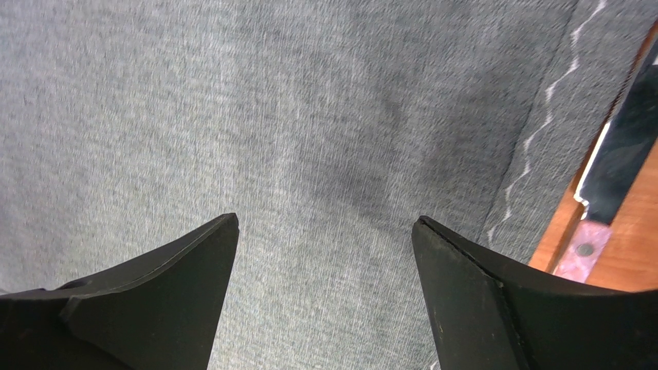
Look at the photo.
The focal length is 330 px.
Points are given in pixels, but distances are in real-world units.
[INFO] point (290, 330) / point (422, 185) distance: 5.3 inches
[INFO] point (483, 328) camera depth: 3.2 inches
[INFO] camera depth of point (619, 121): 5.1 inches
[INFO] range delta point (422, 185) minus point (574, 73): 1.3 inches
